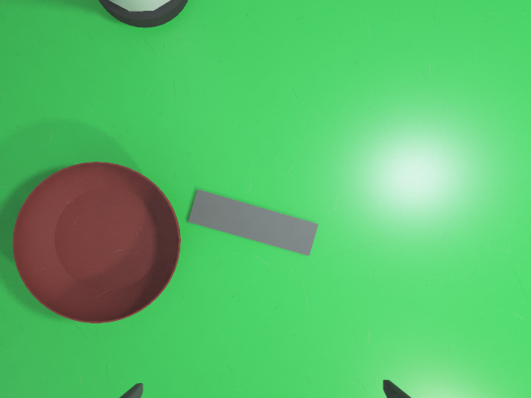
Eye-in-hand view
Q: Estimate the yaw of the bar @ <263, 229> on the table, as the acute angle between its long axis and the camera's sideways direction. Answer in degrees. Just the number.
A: 16
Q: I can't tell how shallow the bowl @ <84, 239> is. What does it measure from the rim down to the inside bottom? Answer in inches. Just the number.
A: 1
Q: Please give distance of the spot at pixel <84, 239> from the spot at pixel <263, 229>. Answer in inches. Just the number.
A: 6
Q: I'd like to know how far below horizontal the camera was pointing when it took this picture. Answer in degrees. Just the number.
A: 84
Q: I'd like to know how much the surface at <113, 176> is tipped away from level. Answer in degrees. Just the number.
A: 45
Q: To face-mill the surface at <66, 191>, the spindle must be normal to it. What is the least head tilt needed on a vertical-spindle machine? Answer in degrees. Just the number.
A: 41
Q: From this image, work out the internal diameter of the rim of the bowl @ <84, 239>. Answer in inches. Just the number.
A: 5
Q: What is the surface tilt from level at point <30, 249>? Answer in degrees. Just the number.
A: 57
